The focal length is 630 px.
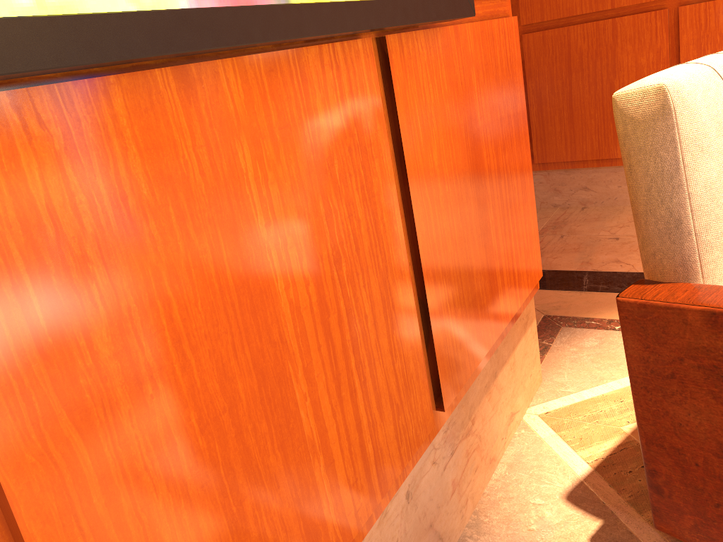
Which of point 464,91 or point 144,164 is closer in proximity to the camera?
point 144,164

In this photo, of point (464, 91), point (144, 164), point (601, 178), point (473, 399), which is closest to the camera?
point (144, 164)

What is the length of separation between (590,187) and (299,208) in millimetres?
3199

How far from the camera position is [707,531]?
1.22m

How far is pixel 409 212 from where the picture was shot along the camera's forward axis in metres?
1.23

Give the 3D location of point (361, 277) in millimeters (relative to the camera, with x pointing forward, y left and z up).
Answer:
(1016, -1, -52)

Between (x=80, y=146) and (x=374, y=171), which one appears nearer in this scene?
(x=80, y=146)

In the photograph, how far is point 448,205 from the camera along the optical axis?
1.30 m

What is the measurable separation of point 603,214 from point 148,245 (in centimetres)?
332

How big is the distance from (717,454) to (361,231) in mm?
785

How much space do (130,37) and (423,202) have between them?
73 cm

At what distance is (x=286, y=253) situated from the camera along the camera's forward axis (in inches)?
33.5

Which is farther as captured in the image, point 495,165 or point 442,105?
point 495,165

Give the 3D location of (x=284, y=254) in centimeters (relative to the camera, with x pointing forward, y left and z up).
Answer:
(85, 10, -1)

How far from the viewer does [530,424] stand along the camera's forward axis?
71.5 inches

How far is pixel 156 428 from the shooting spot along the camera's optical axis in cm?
67

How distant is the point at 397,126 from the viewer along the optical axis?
1191 mm

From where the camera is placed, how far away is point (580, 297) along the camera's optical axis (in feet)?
8.43

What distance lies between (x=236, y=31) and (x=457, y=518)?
1.21 meters

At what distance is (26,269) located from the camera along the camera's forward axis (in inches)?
21.5

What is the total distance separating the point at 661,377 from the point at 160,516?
943 mm

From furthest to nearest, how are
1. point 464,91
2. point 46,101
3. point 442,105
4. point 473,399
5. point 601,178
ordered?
point 601,178, point 473,399, point 464,91, point 442,105, point 46,101

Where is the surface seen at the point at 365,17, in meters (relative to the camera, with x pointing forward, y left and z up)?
(0.89, -0.01, 0.32)
